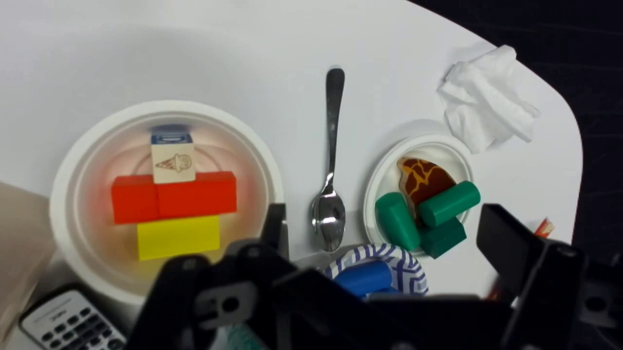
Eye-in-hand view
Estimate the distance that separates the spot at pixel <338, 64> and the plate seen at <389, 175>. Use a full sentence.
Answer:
The distance separating the spot at pixel <338, 64> and the plate seen at <389, 175> is roughly 129 millimetres.
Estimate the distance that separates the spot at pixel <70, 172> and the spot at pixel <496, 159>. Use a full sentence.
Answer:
The distance separating the spot at pixel <70, 172> and the spot at pixel <496, 159> is roughly 434 millimetres.
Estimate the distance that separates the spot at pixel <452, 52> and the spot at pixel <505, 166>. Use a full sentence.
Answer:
The distance separating the spot at pixel <452, 52> and the spot at pixel <505, 166> is roughly 165 millimetres.
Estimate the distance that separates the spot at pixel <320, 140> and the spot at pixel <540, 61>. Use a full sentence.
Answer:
The distance separating the spot at pixel <320, 140> and the spot at pixel <540, 61> is roughly 1480 millimetres.
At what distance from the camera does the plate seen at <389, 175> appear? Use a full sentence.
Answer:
The plate seen at <389, 175> sits 385 millimetres from the camera.
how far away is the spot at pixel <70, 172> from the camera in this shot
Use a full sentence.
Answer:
The spot at pixel <70, 172> lies at roughly 226 millimetres from the camera.
